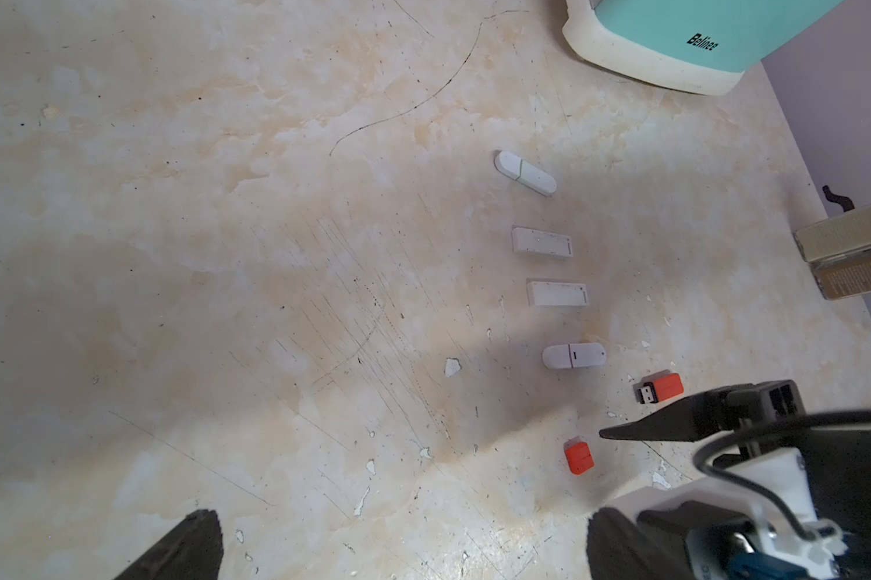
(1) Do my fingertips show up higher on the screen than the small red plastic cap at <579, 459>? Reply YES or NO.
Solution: NO
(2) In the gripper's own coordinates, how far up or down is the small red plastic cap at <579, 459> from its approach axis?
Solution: down 126 mm
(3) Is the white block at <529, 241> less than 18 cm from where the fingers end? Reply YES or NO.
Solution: NO
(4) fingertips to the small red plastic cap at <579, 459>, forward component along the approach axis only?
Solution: 143 mm
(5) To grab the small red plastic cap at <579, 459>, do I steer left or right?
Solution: right
